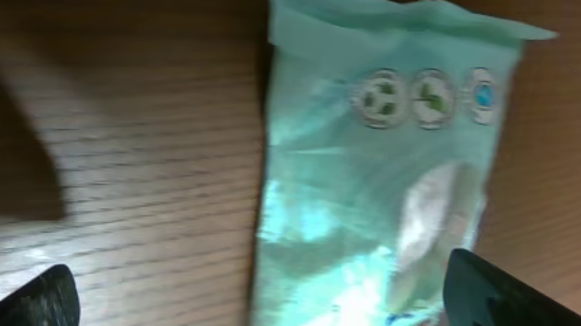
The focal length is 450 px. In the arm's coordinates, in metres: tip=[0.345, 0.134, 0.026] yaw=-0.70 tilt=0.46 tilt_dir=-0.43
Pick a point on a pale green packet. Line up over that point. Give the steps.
Pale green packet: at (392, 70)
Going straight down, the gripper lands at: (196, 225)
Offset right in the image ~ 0.056 m
Offset up in the image ~ 0.042 m
Image right, in the arm's axes = (cos(yaw), sin(yaw)) = (cos(-0.70), sin(-0.70)) = (0.765, -0.644)
Image up, in the arm's axes = (-sin(yaw), cos(yaw)) = (0.644, 0.765)
Move = offset right * image right + offset up * image up = 0.056 * (0.765, -0.644) + 0.042 * (0.644, 0.765) = (0.070, -0.004) m
Target = tip + move = (0.345, 0.134) + (0.070, -0.004) = (0.415, 0.130) m
Distance to move = sqrt(0.070**2 + (-0.004)**2) = 0.070 m
Lined up to begin with (within 0.02 m)? 0.070 >= 0.02, so no
